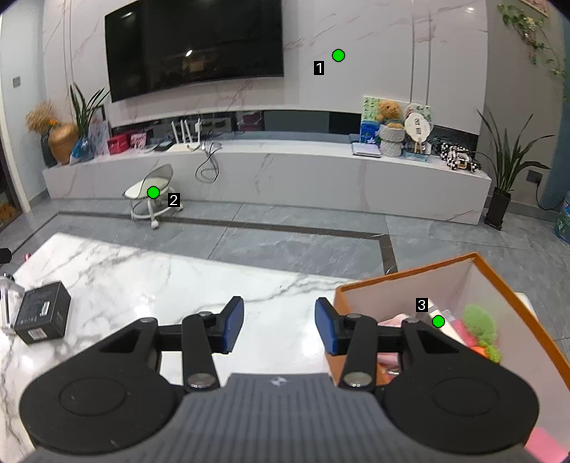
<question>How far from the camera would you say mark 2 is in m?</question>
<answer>Roughly 1.26 metres.</answer>
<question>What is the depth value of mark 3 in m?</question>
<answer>Roughly 0.24 metres.</answer>
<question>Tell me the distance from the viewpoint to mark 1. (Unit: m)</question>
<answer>Roughly 1.14 metres.</answer>
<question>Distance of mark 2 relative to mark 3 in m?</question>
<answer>Roughly 1.35 metres.</answer>
